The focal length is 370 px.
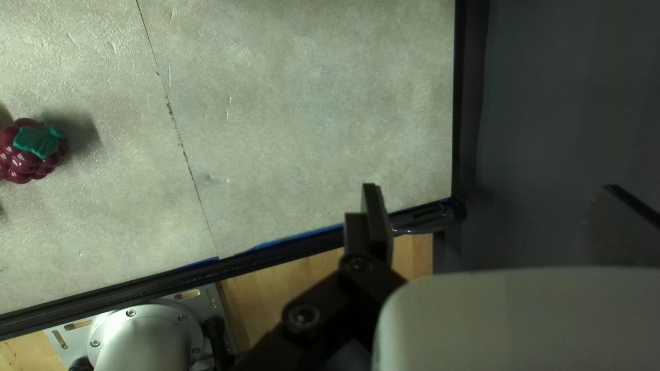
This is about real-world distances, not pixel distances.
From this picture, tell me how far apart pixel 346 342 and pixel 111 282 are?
1.292 ft

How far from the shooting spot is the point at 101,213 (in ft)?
1.227

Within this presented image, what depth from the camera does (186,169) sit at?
0.380 metres

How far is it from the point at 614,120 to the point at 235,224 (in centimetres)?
38.8

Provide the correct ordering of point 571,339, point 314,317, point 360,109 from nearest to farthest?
point 571,339 < point 314,317 < point 360,109

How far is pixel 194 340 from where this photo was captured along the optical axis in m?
0.452

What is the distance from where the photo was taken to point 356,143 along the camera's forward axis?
42.1cm

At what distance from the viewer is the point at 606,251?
0.443 feet

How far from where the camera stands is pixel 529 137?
0.422 meters

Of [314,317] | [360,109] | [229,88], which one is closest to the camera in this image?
[314,317]

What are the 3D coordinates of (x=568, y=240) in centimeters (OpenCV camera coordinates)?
(26.3, 6.0, 40.3)

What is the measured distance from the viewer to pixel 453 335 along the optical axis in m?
0.069

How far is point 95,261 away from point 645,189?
534 mm

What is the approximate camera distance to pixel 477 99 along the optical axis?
0.484 meters

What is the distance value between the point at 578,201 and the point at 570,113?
91 millimetres

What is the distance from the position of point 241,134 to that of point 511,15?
32.7 centimetres

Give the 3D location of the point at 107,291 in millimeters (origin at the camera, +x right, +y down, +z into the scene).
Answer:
(-246, 117, 407)

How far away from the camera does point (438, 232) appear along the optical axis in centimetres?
51.2

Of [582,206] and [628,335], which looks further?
[582,206]

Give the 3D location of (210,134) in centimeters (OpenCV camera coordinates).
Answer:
(-12.1, -5.2, 37.2)

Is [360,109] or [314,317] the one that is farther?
[360,109]

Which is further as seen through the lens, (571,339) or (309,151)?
(309,151)

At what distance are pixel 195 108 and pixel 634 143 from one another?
0.399m
